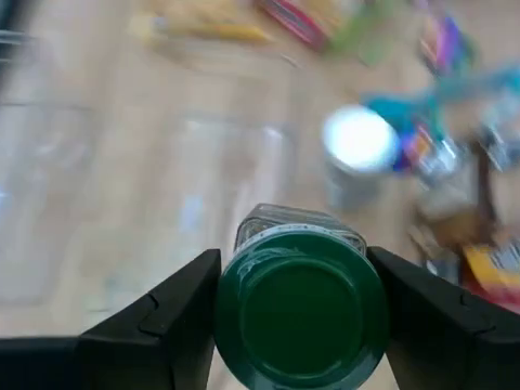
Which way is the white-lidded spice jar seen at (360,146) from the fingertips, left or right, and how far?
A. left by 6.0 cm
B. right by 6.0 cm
B

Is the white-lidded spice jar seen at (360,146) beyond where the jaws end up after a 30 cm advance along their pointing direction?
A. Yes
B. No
B

